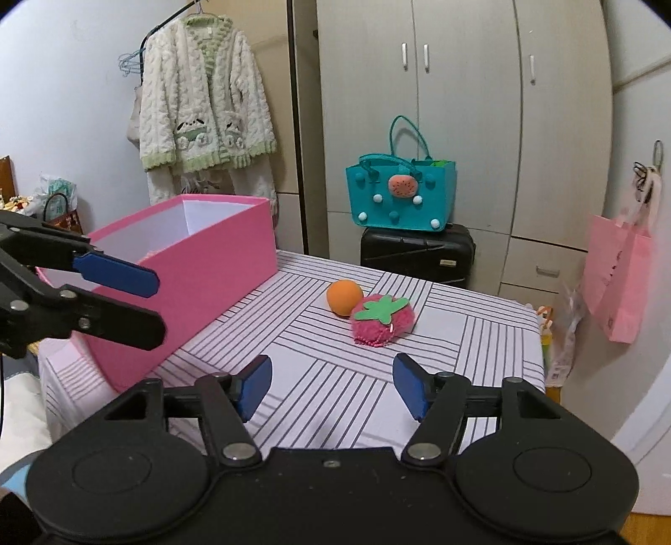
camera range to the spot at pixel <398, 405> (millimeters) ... 244
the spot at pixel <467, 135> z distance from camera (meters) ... 0.854
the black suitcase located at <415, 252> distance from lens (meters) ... 0.897
